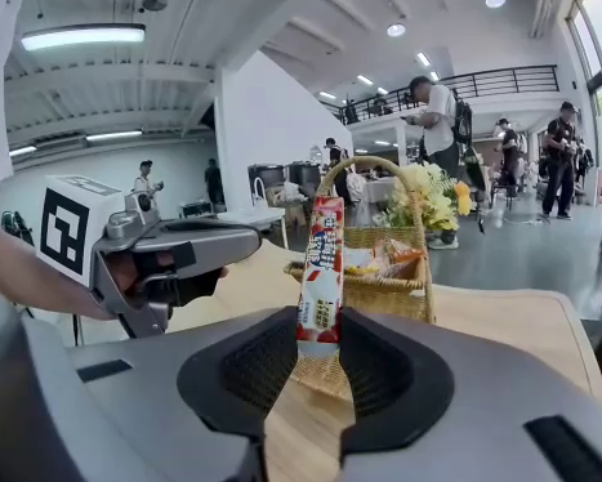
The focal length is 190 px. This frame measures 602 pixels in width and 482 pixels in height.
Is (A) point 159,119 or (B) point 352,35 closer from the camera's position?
(A) point 159,119

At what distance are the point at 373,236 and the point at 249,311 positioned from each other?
1.253 ft

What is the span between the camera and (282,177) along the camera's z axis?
2873mm

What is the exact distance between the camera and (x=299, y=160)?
355.2 cm

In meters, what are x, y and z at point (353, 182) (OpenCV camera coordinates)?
(0.605, -0.671, 2.118)

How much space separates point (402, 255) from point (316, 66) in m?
8.042

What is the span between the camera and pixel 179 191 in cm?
423.6

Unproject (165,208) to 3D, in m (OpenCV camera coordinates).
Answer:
(-3.178, -0.677, 4.110)

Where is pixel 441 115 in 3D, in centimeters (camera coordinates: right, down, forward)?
(106.9, -94.2, 107.2)

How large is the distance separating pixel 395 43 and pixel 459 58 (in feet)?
6.753

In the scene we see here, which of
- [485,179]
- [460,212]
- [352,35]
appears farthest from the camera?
[352,35]

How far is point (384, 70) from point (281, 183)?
5574 mm

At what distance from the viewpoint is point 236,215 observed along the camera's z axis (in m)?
1.868

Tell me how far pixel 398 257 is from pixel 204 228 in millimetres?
204

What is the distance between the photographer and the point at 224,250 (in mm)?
167

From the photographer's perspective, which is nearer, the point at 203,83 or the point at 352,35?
the point at 203,83

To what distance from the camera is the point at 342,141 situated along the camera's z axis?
4.464 metres

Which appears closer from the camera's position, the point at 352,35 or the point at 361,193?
the point at 361,193

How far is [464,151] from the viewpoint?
3.853 feet

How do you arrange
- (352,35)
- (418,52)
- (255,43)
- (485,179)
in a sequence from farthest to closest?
(352,35) > (418,52) > (255,43) > (485,179)

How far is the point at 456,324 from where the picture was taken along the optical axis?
0.332 meters

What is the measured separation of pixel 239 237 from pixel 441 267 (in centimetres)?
165.9

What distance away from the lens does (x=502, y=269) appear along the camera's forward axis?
41.80 inches
